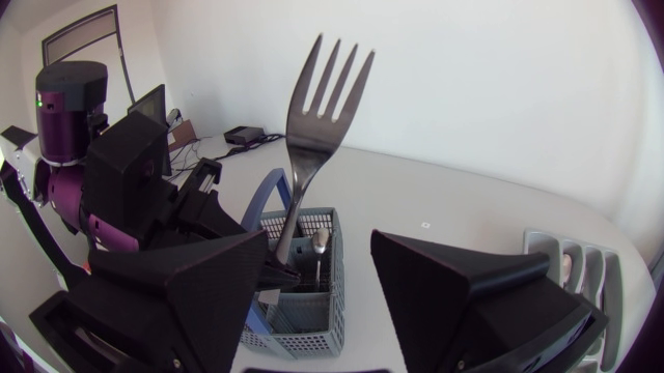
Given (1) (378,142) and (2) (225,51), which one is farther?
(2) (225,51)

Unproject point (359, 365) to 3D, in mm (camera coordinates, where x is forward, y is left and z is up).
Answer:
(247, -52, -267)

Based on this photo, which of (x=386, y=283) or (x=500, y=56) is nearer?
(x=386, y=283)

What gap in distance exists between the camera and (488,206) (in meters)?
0.46

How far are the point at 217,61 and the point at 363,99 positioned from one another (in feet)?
3.33

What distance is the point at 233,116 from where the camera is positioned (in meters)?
1.38

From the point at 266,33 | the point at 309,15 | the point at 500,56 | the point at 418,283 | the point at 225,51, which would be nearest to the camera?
the point at 418,283

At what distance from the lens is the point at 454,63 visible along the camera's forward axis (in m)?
0.50

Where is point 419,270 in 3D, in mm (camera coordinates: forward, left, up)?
(70, -33, -32)

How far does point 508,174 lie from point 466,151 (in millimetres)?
151

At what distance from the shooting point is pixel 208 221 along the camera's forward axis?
0.13 meters

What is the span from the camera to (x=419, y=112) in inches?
25.19

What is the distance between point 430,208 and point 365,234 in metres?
0.17

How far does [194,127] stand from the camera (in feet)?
6.69

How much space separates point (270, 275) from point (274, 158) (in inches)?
31.85

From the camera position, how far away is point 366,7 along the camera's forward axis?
0.56 metres

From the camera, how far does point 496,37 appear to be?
1.259 feet

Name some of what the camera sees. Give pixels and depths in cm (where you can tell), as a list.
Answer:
- basket [310,310]: 26.8 cm
- fork [324,84]
